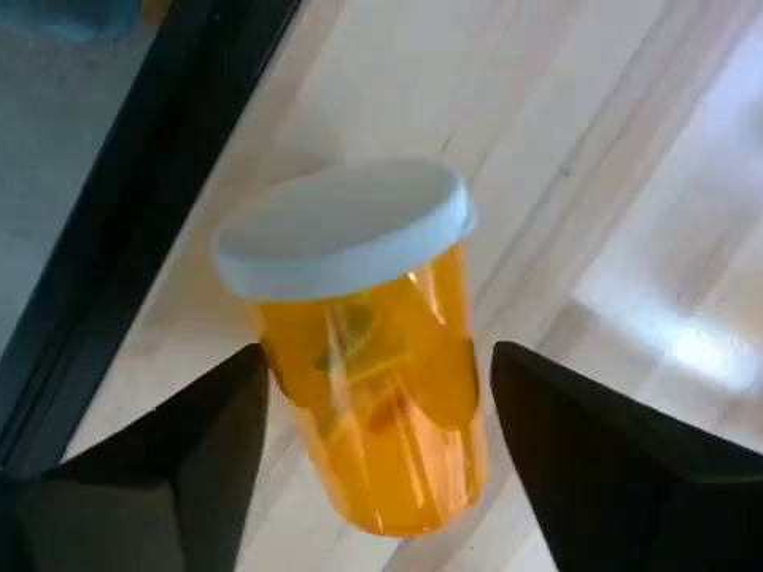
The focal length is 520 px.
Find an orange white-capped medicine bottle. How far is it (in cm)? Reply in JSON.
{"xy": [337, 253], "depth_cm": 8.0}
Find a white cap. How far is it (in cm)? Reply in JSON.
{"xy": [355, 223], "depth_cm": 8.6}
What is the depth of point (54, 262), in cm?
10.3
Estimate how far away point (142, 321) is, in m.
0.111
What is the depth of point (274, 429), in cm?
12.9
